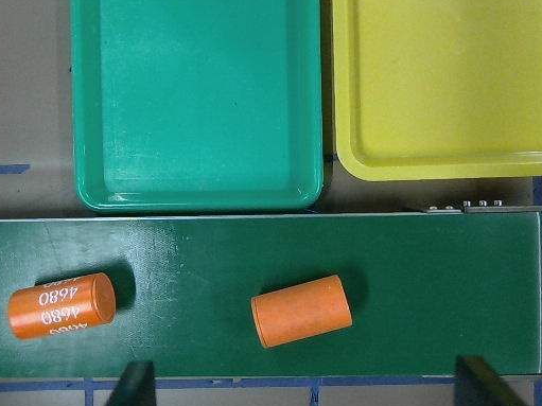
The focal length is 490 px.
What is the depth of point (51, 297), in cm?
44.1
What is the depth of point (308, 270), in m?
0.457
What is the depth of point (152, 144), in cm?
52.3
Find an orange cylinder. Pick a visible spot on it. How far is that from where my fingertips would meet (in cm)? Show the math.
Where the fingertips would meet: at (301, 369), depth ~ 16.0 cm
Orange cylinder: at (309, 309), depth ~ 43.2 cm
Ahead = object depth - fingertip depth = 43.2 - 16.0 = 27.2 cm
Right of the fingertips ~ 2.7 cm
Down from the fingertips ~ 4.5 cm
Distance = sqrt(ahead**2 + right**2 + down**2) = sqrt(27.2**2 + 2.7**2 + 4.5**2) = 27.7 cm
